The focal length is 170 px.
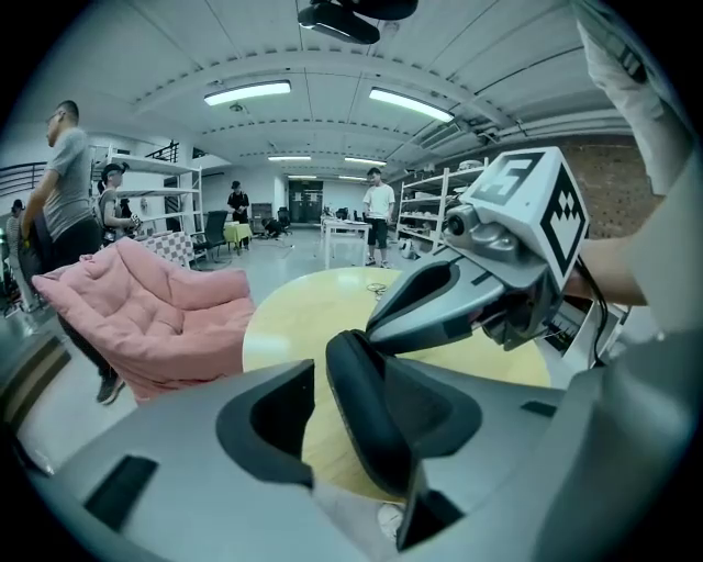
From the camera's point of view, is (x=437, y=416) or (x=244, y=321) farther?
(x=244, y=321)

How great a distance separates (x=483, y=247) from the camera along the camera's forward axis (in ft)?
0.319

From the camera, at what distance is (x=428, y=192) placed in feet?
12.861

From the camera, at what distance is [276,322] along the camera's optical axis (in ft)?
0.903

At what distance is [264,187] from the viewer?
16.070 feet

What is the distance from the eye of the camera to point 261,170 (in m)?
4.696

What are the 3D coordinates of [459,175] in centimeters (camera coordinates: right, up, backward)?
(195.1, 184.3, -232.5)

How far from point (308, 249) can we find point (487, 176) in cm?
417.4

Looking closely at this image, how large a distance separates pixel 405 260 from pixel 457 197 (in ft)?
5.997

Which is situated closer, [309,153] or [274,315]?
[274,315]

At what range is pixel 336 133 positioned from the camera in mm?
3224

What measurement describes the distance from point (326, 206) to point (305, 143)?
7.224 ft

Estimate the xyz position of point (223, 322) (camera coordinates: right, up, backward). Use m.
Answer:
(-0.615, -0.212, -0.687)

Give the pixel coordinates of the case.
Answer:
(367, 417)

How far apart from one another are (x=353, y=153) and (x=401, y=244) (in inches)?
128.61

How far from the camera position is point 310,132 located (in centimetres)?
314.2

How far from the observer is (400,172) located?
4961 mm

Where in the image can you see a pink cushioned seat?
[165, 307]

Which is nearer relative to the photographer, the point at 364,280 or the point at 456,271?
the point at 456,271
